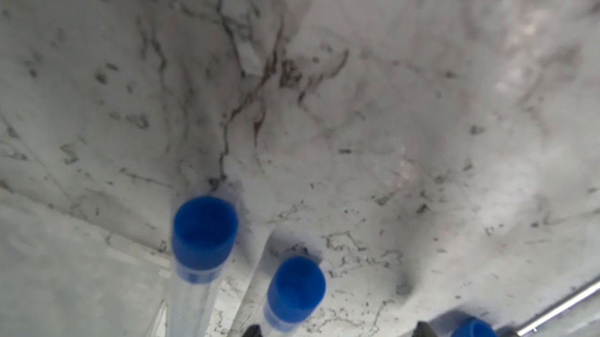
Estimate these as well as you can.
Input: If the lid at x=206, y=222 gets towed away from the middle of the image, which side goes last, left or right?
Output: right
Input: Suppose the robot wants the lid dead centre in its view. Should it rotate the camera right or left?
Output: left
